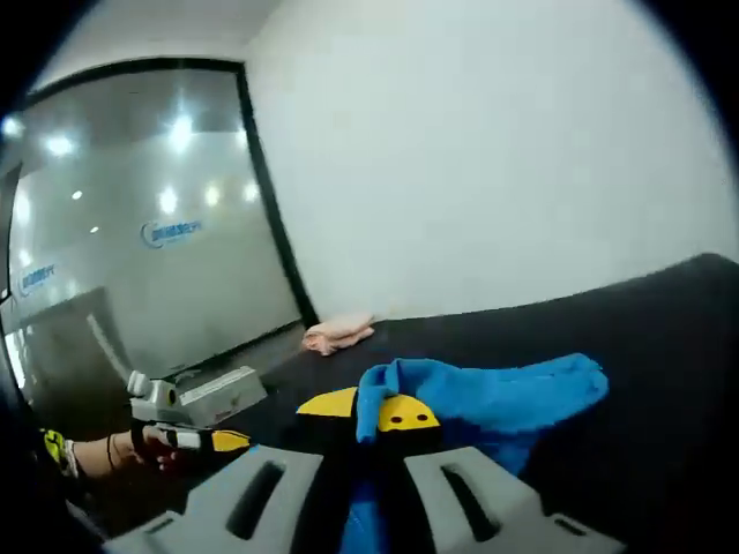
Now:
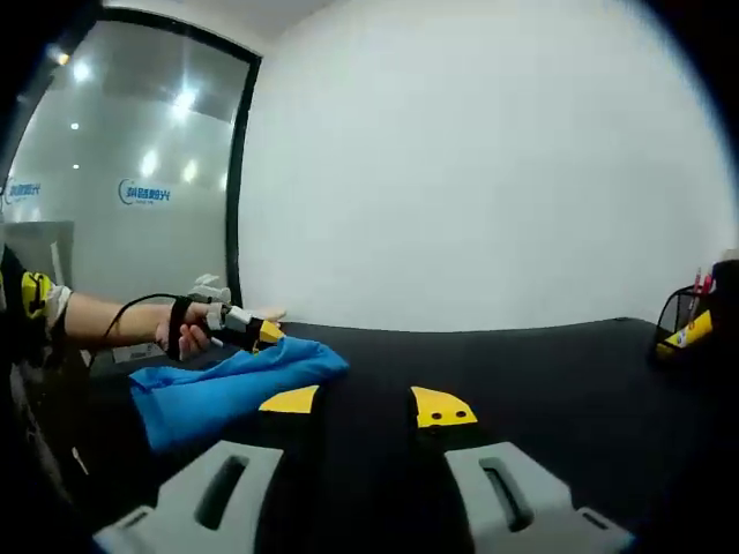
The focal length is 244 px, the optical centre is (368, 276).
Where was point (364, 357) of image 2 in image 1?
[495, 348]
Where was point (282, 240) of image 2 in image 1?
[344, 234]
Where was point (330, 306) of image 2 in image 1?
[421, 293]
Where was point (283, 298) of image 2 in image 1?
[362, 296]
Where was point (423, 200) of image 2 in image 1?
[499, 154]
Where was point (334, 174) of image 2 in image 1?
[384, 148]
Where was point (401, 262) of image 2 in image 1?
[493, 228]
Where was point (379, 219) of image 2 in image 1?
[455, 185]
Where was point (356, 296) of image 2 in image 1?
[449, 275]
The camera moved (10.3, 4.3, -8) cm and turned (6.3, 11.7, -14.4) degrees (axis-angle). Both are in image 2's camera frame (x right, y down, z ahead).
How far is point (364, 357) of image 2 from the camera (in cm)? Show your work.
Match in image 1: (495, 348)
Lens distortion: too large to triangulate
Depth by eye ≈ 44.0 cm
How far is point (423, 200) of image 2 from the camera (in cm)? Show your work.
Match in image 1: (499, 154)
Lens distortion: too large to triangulate
Depth by eye ≈ 57.7 cm
